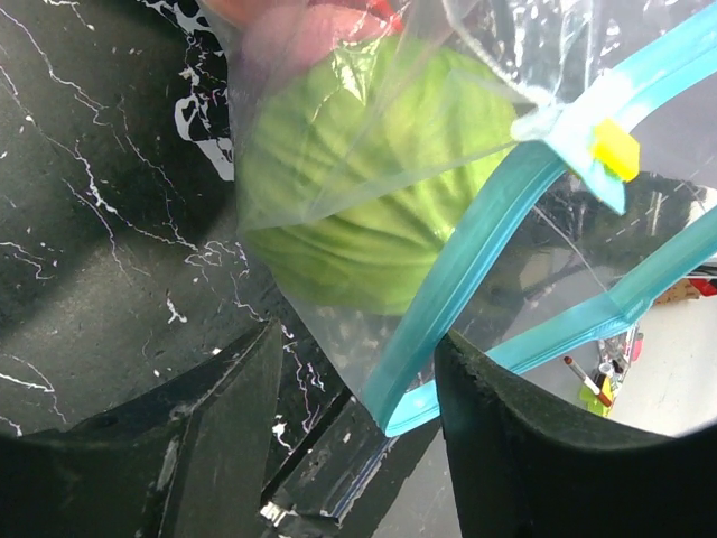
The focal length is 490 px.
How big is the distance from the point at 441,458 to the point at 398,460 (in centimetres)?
7.4

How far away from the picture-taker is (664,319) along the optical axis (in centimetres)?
267.8

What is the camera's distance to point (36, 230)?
0.200m

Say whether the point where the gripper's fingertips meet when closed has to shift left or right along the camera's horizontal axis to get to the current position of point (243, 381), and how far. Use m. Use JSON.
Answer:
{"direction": "left", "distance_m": 0.024}

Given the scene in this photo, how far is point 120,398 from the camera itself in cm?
23.3

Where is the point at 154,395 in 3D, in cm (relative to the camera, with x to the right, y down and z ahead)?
(-3.9, 2.4, 9.1)

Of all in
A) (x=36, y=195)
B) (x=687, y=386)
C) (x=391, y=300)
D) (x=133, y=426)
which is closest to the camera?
(x=133, y=426)

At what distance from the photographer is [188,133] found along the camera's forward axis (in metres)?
0.243

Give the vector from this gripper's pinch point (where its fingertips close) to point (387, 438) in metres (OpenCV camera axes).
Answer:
(0.024, 0.118, 0.244)

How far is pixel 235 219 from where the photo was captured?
268mm

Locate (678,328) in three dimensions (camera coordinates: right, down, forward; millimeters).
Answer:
(1750, 328, 2609)

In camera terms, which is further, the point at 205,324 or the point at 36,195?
the point at 205,324

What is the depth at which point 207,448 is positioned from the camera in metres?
0.081

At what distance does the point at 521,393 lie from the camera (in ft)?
0.295

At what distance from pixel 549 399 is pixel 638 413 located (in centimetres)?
284.8

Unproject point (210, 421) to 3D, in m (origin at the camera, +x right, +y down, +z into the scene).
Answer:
(-0.025, 0.026, 0.082)

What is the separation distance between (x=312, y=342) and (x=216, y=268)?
89 mm

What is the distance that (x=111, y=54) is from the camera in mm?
213

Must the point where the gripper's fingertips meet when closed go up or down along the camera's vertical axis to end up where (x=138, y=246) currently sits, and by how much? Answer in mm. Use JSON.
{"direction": "up", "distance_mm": 31}

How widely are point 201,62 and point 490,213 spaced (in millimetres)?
199

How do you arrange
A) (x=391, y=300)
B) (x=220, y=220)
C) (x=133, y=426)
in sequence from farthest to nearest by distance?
(x=220, y=220) > (x=391, y=300) > (x=133, y=426)

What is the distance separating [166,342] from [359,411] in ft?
0.561

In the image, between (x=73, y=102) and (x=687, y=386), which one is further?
(x=687, y=386)

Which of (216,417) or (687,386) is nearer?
(216,417)

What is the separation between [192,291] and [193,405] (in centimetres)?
18.0

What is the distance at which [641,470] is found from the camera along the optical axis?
0.136 ft

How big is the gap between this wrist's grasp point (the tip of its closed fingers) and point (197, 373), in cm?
5.7
